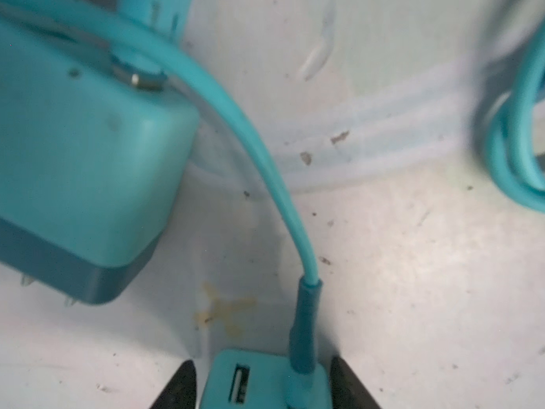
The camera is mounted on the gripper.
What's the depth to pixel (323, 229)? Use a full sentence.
The range from the camera to pixel (323, 229) is 7.5 cm.
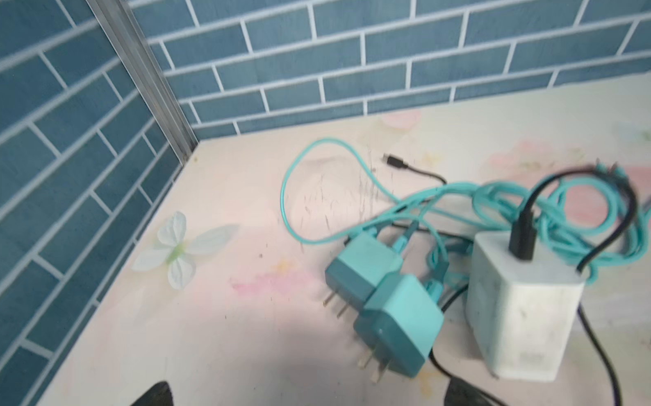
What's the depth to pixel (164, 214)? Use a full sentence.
The range from the camera to pixel (164, 214) is 33.2 cm.
